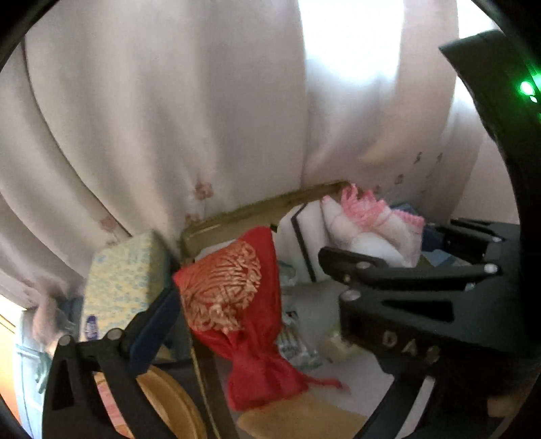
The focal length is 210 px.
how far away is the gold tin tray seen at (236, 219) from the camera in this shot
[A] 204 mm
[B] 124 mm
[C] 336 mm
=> A
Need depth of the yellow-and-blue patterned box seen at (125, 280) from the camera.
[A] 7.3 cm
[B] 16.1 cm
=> B
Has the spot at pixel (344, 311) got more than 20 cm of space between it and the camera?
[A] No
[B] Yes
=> A
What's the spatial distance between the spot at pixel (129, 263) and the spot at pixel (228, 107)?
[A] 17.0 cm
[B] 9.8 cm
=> A
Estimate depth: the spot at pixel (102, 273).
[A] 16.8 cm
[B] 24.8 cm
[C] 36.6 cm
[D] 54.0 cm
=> A
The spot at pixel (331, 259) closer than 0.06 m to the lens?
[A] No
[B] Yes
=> A
